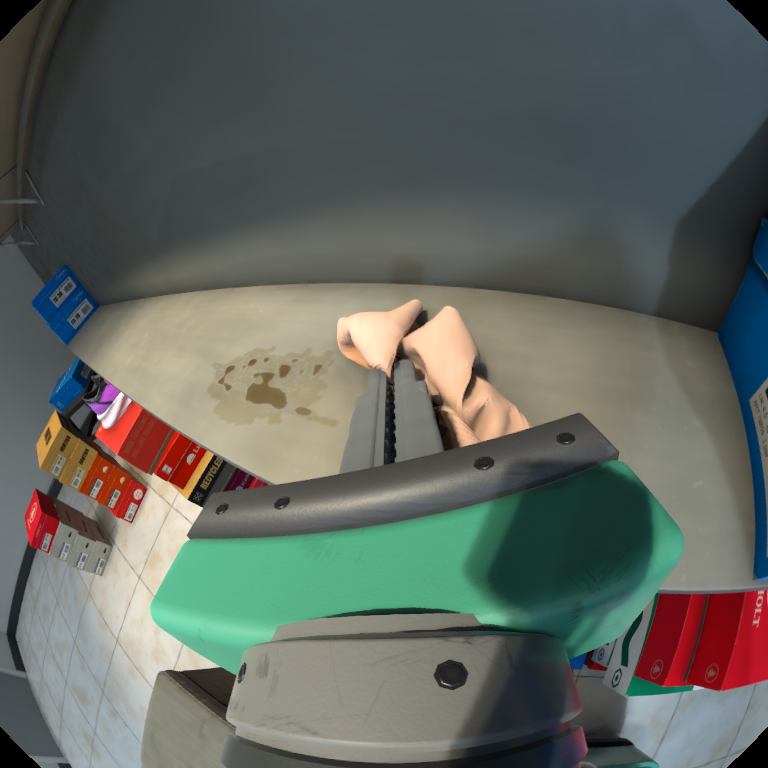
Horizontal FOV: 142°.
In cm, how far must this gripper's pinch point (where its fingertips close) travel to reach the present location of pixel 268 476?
10.0

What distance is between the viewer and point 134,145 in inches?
7.98

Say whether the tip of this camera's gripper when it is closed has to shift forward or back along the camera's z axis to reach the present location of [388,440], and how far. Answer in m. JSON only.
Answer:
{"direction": "back", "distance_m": 0.072}

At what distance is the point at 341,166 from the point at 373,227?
0.058 m

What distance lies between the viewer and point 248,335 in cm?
28.4

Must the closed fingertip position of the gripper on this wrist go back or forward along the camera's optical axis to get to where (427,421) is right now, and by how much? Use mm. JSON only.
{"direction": "back", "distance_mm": 75}

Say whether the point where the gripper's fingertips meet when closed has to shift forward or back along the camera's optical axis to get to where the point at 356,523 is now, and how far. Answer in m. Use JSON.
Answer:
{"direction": "back", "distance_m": 0.126}

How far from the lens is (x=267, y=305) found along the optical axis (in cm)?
31.0

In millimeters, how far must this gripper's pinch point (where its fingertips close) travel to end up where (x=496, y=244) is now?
126

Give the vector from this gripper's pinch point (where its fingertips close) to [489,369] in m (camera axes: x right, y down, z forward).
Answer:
(0.059, -0.008, 0.002)

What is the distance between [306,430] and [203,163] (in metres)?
0.281

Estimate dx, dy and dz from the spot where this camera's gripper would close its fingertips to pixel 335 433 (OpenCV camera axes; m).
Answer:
(-0.037, 0.032, 0.003)

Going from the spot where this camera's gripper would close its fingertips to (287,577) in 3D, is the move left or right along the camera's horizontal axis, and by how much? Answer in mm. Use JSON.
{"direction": "left", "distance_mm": 25}

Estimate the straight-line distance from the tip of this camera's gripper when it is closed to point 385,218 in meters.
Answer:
0.132

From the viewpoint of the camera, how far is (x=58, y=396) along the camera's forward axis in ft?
3.361

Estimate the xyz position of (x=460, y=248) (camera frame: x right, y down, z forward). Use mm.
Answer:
(58, -103, 217)

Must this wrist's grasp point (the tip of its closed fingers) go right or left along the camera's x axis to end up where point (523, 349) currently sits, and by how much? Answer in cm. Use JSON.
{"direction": "right", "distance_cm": 8.5}

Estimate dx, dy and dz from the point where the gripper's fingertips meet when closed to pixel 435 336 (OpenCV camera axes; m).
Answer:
(0.020, -0.024, -0.025)

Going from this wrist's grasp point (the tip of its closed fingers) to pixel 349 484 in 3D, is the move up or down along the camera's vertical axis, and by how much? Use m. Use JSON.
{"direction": "down", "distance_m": 0.026}

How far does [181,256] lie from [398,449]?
445mm
